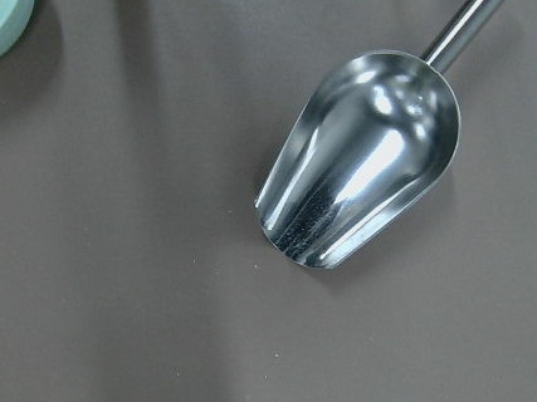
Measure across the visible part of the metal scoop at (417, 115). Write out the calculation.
Actual size ≈ 8.6 cm
Edges: (346, 64), (456, 143)
Size in pixels = √((456 − 346)² + (143 − 64)²) = 135 px
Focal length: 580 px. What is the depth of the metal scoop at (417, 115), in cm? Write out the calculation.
Depth = focal length × actual size ÷ size in pixels = 580 × 8.6 ÷ 135 = 36.9 cm
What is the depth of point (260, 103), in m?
0.410
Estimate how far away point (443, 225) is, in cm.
39.1
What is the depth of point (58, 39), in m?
0.429
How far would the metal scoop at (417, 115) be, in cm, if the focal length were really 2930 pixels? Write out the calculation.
Depth = focal length × actual size ÷ size in pixels = 2930 × 8.6 ÷ 135 = 186.7 cm
